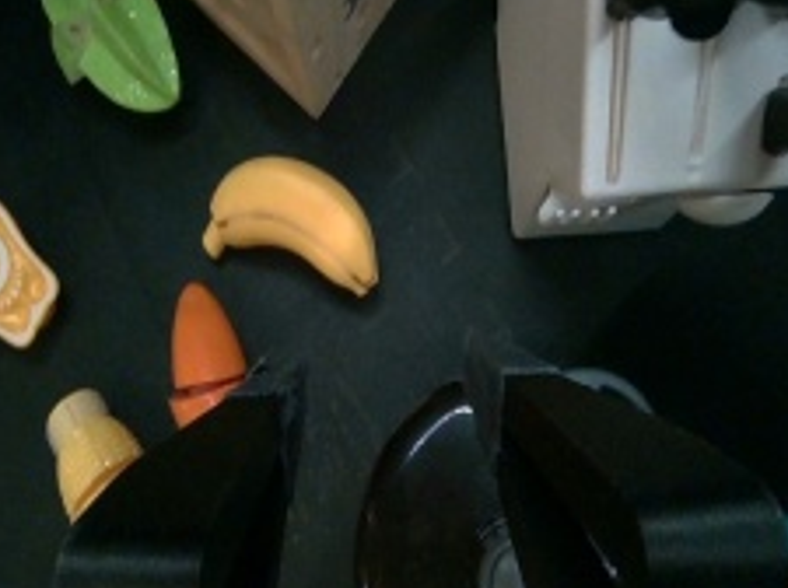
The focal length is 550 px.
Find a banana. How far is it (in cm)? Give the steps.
Location: (295, 204)
Opposite edges: (216, 198), (372, 239)
Apparent span = sqrt((372 - 216)**2 + (239 - 198)**2) = 161 px
True span ~ 7.9 cm
Distance from the camera = focal length * true span / apparent span = 550 * 7.9 / 161 = 27.0 cm
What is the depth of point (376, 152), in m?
0.29
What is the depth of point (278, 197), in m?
0.26
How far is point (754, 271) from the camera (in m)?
0.26
